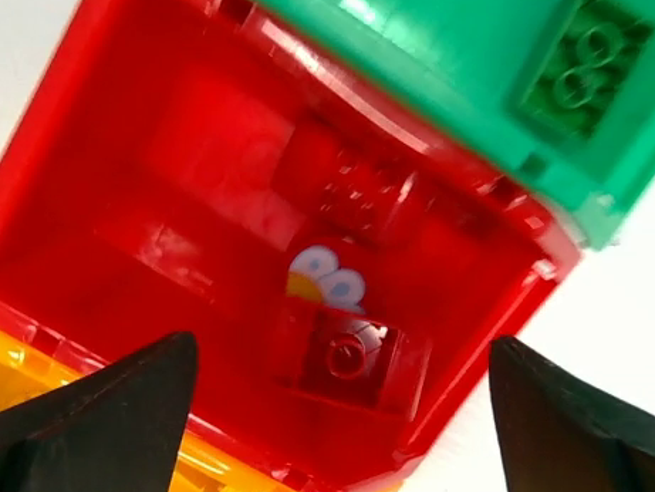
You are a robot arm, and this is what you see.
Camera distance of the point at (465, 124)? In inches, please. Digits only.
5.8
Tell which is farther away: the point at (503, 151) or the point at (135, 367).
point at (503, 151)
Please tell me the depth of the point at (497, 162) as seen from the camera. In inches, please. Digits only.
5.9
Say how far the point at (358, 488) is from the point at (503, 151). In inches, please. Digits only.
4.8
